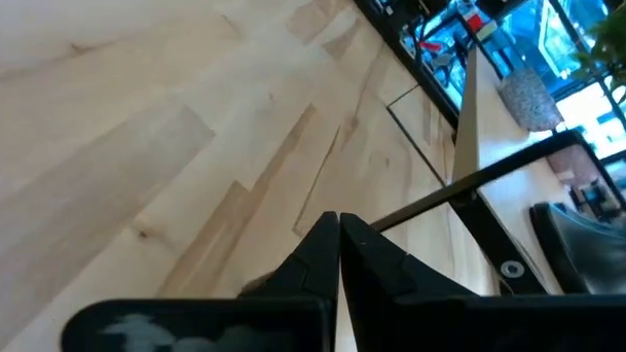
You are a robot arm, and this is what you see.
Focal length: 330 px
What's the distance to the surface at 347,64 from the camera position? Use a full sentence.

From where the picture was taken, the surface at 347,64 is about 48.1 cm away.

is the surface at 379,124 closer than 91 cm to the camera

yes

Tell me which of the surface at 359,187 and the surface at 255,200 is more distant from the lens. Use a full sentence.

Between the surface at 255,200 and the surface at 359,187, the one that lies farther from the camera is the surface at 359,187.

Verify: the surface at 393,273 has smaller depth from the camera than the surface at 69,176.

yes

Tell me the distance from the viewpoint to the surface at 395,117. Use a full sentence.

Along the camera's viewing axis, the surface at 395,117 is 52.1 cm out.

